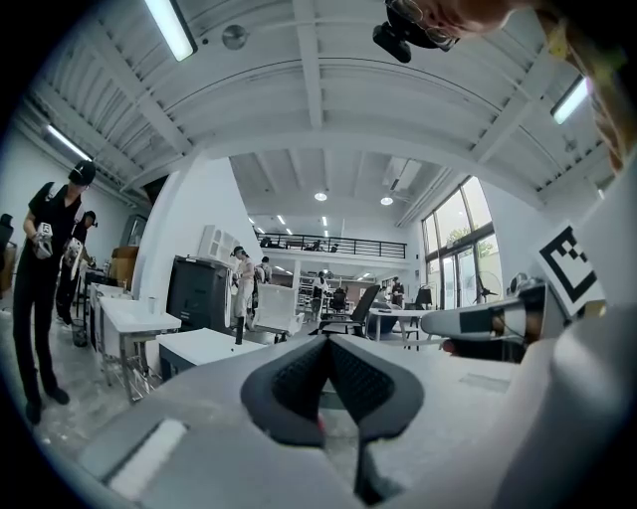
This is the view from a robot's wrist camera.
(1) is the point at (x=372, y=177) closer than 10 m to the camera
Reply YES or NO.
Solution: YES
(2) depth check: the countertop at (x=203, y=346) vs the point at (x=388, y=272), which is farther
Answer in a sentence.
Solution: Given the countertop at (x=203, y=346) and the point at (x=388, y=272), the farther one from the lens is the point at (x=388, y=272).
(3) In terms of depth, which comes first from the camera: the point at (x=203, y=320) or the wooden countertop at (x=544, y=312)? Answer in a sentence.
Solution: I can't tell, because I don't see any wooden countertop.
